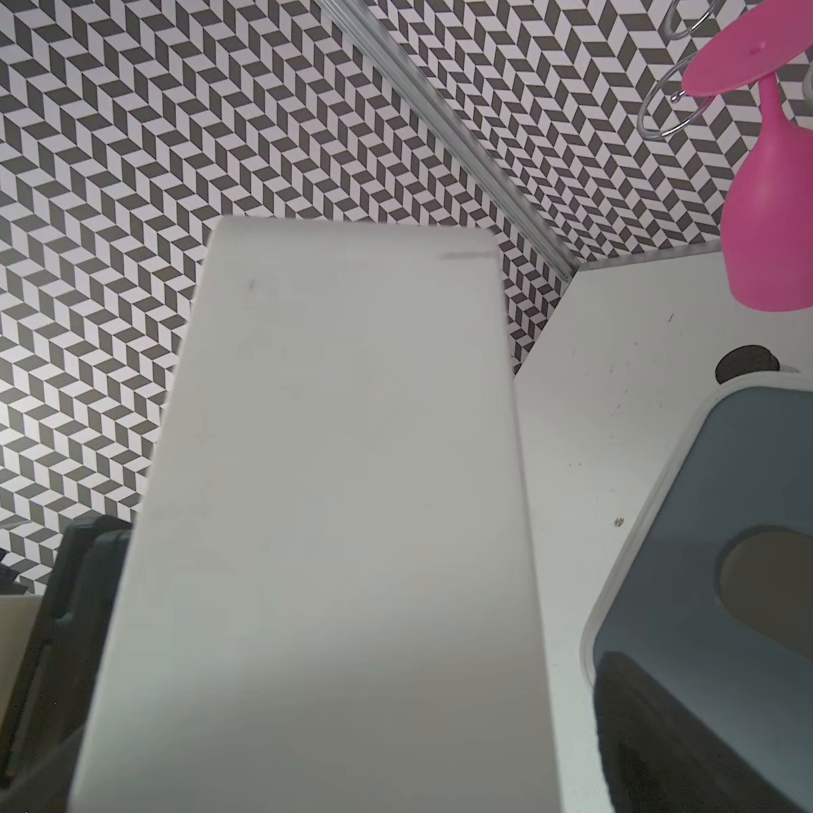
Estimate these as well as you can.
Would nudging the camera leftward bring the pink goblet @ column 793, row 211 closer to the middle of the view? No
Camera's-eye view: which sideways move, right or left, would carry the gripper clear of the grey lid @ column 800, row 493? Left
Rebuilding this photo as paper cutout layers, should the pink goblet @ column 793, row 211 be placed in front of the grey lid @ column 800, row 493? No
